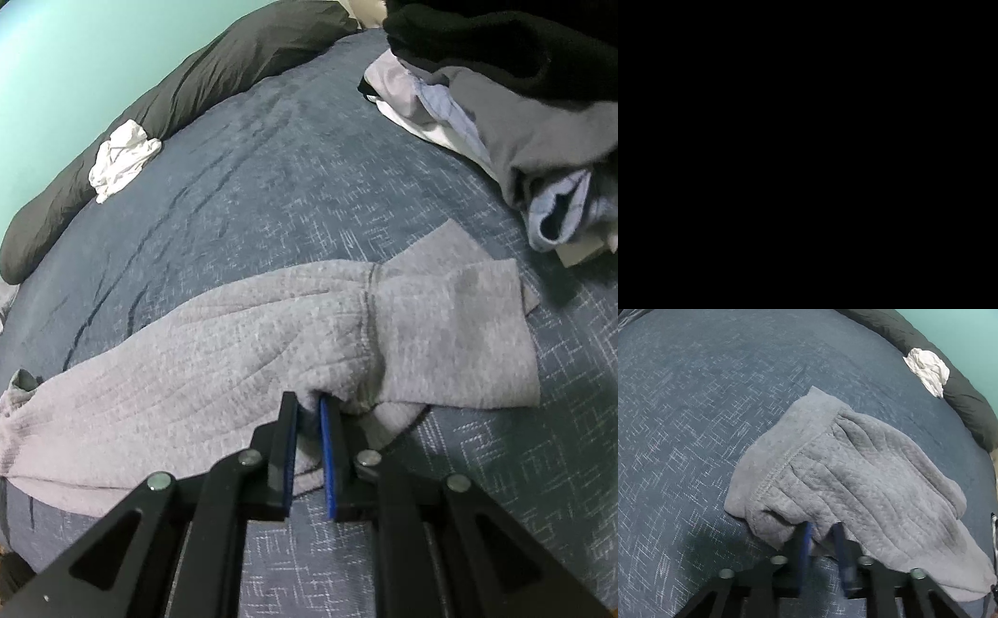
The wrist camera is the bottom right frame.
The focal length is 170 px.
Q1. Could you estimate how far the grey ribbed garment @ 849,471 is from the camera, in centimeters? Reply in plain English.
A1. The grey ribbed garment @ 849,471 is at a depth of 12.4 centimeters.

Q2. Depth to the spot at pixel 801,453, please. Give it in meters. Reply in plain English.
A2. Measured from the camera, the spot at pixel 801,453 is 0.130 meters away.

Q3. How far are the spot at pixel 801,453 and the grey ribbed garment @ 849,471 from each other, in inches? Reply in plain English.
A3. The distance from the spot at pixel 801,453 to the grey ribbed garment @ 849,471 is 1.5 inches.

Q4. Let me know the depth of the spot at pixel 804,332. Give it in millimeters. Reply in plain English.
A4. Along the camera's viewing axis, the spot at pixel 804,332 is 333 millimeters out.

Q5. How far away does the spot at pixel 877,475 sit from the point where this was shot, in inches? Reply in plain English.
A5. The camera is separated from the spot at pixel 877,475 by 5.4 inches.

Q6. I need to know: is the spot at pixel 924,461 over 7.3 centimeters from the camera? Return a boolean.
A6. True

